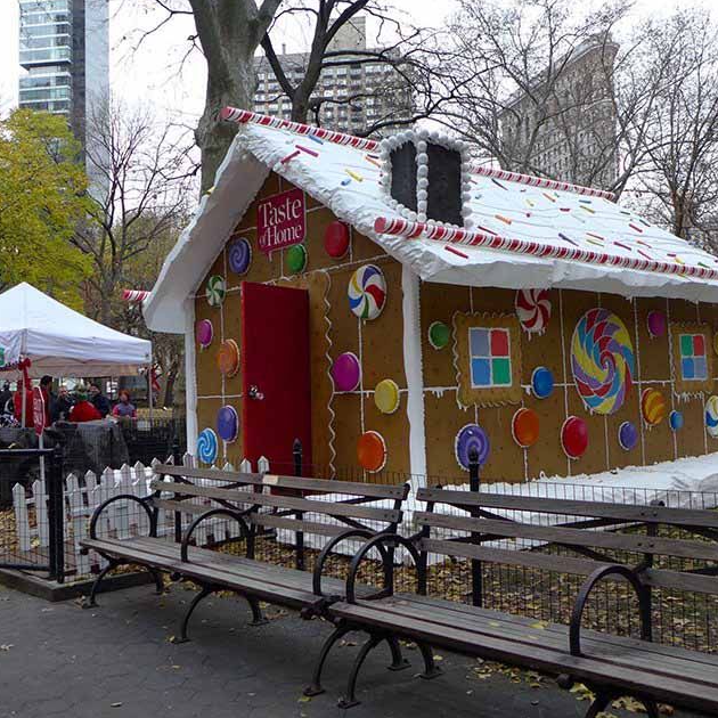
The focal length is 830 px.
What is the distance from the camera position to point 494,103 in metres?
22.2

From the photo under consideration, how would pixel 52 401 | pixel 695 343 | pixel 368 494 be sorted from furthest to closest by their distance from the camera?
pixel 52 401
pixel 695 343
pixel 368 494

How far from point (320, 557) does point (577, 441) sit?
5.83 m

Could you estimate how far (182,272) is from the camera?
11249 millimetres

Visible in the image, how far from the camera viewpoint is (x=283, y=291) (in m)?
9.66

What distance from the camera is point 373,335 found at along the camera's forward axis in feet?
29.6

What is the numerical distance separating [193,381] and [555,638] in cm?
812

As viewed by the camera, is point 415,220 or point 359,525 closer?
point 359,525

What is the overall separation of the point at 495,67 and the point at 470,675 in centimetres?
2349

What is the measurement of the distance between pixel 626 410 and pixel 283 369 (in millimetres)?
4525

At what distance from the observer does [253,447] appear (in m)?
9.16

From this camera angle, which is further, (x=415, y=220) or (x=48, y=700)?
(x=415, y=220)

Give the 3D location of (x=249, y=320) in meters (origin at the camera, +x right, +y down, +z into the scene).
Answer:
(-1.24, -0.43, 9.32)

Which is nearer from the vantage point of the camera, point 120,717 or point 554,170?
point 120,717

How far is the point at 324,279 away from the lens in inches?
381

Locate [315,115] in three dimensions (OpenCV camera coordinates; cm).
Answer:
(-129, -714, 2442)

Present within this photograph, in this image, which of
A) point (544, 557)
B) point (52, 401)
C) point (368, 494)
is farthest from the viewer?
point (52, 401)

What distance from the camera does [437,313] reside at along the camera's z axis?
28.6ft

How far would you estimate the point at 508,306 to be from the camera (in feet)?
31.0

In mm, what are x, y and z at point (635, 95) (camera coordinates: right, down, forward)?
(8338, -7958, 25143)

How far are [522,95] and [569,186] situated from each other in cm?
1341

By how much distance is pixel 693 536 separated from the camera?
28.3 feet

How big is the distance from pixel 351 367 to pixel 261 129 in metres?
3.04
